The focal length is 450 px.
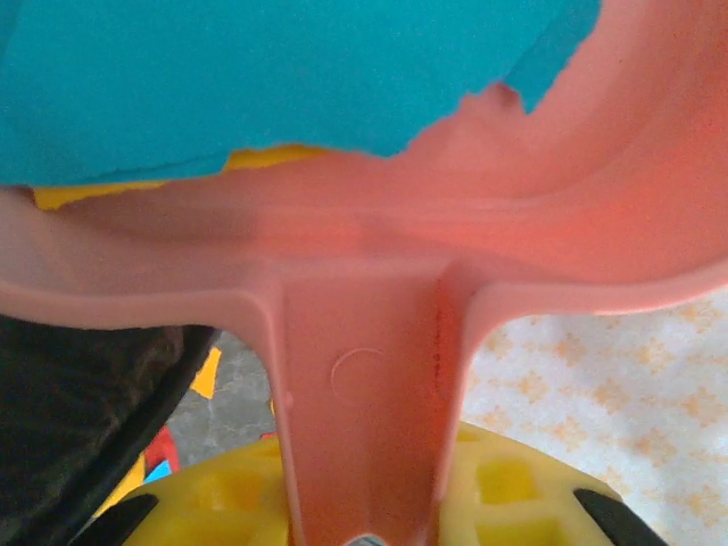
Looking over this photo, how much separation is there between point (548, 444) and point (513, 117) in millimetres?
821

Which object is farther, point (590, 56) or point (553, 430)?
point (553, 430)

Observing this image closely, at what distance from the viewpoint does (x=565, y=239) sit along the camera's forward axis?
7.4 cm

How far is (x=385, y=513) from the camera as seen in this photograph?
72mm

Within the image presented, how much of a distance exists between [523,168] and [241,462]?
71 mm

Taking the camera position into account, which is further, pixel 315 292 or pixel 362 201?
pixel 362 201

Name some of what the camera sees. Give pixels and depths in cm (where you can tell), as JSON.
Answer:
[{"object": "pink dustpan", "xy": [375, 274], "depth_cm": 6.1}, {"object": "large blue scrap", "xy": [229, 80], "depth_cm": 7.5}, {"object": "dark bin", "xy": [80, 422]}]

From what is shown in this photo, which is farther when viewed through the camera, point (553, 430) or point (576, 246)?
point (553, 430)

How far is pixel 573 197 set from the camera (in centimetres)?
8.1

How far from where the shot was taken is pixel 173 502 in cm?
6.2

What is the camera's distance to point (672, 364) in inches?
27.14

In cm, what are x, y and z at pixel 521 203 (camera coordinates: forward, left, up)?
(8.2, -3.0, 1.3)

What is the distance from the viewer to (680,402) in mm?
677

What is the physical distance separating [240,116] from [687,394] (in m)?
0.82

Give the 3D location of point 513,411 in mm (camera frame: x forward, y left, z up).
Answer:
(811, -282, -249)

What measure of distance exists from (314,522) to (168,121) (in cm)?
7.0

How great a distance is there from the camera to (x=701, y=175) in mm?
70

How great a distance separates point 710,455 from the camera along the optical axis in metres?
0.65
